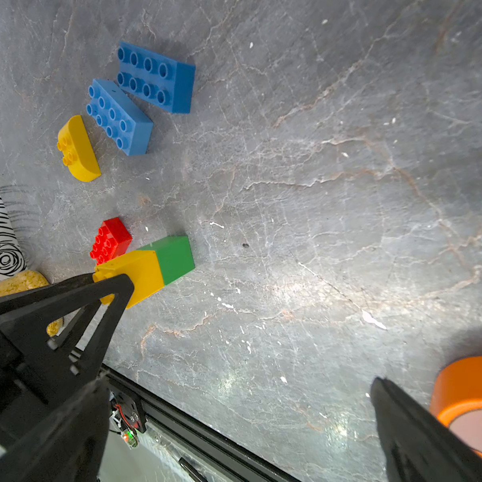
how much further forward from the jaw tips to the small green square lego brick
In centimetres, please. 15.2 cm
How far to the side of the end effector does the small green square lego brick lie in centimetres? left 6.3 cm
